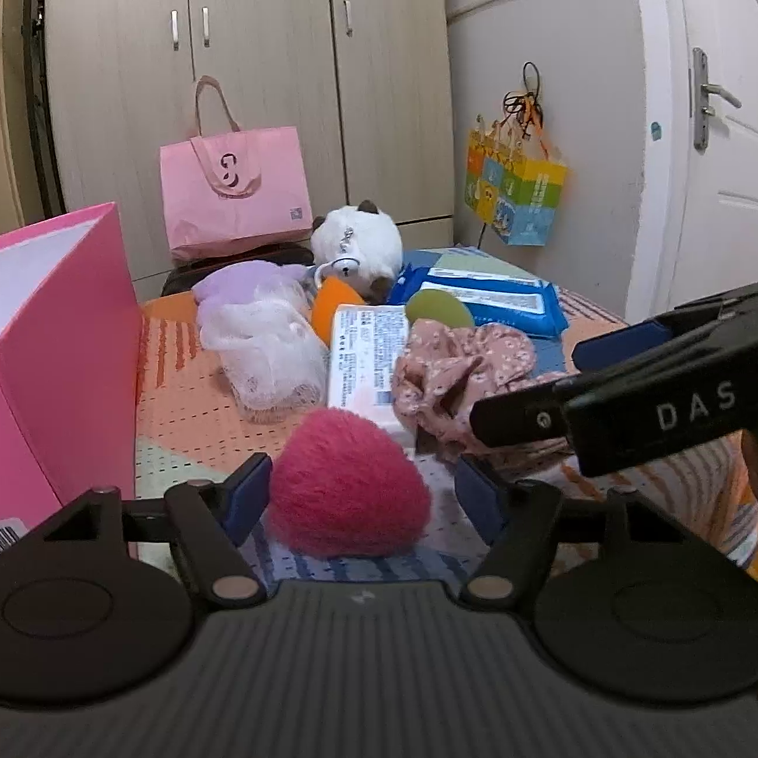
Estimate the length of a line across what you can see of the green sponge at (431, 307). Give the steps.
Real size ≈ 3.8 cm
Endpoints: (406, 305), (468, 310)
Size in the image = √((468 - 406)² + (310 - 305)²) = 62 px
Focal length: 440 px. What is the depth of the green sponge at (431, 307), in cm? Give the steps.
Distance from the camera = focal length · real size / size in the image = 440 · 3.8 / 62 = 27.0 cm
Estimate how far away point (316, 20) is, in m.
0.823
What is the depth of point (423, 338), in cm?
21.1
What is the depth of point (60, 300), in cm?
13.2
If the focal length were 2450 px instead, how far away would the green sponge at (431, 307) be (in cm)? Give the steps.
Distance from the camera = focal length · real size / size in the image = 2450 · 3.8 / 62 = 150.2 cm
